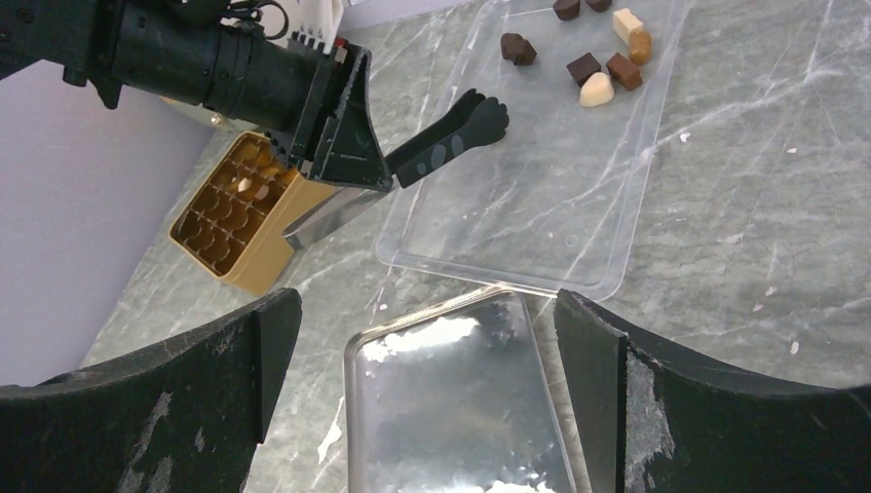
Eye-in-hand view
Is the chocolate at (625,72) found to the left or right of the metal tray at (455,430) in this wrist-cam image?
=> right
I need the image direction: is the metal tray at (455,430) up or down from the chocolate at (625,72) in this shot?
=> down
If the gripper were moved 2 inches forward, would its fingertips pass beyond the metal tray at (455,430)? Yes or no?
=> yes
